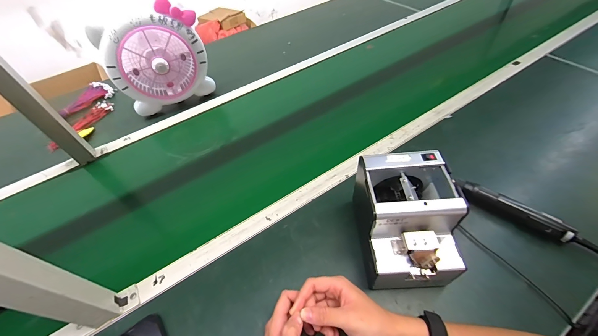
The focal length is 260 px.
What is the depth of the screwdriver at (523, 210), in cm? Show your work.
Edge pixels: (455, 182), (576, 235)
Real size across the line of sight ≈ 24.0 cm
Size in the image = √((576 - 455)² + (235 - 182)²) = 132 px
Distance = focal length · real size / size in the image = 260 · 24.0 / 132 = 47.3 cm
